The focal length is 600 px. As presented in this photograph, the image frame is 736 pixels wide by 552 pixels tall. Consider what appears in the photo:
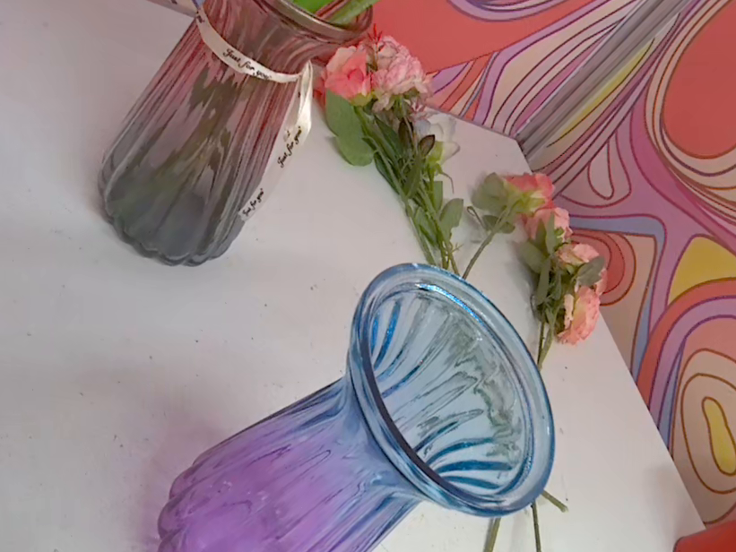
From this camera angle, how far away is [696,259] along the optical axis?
79.0 centimetres

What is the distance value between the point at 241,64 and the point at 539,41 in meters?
0.628

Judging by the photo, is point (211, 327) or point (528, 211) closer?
point (211, 327)

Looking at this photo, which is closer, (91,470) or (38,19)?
(91,470)

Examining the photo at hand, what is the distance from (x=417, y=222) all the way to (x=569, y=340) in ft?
0.754

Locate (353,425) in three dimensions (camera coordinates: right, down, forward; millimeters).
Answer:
(-4, 52, 217)

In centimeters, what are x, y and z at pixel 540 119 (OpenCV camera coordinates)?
(27.8, -22.9, 97.3)

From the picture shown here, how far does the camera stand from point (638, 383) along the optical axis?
2.743ft

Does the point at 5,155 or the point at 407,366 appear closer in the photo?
the point at 407,366

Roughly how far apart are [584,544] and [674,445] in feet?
1.058

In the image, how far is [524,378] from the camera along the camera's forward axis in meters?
0.258

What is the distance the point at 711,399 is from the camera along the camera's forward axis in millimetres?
753

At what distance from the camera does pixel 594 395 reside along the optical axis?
0.698m

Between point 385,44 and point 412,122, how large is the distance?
4.42 inches

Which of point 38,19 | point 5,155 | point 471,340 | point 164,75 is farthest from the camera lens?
point 38,19

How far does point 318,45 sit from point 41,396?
246mm

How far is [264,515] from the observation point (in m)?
0.273

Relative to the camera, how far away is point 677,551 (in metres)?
0.623

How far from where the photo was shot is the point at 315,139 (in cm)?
65.2

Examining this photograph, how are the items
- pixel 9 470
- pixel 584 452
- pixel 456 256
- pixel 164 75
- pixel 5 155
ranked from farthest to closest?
pixel 456 256
pixel 584 452
pixel 5 155
pixel 164 75
pixel 9 470

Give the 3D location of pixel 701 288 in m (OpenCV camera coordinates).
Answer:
(0.447, 0.017, 0.780)

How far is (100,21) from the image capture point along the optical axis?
561mm

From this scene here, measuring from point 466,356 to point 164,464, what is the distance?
0.214 meters
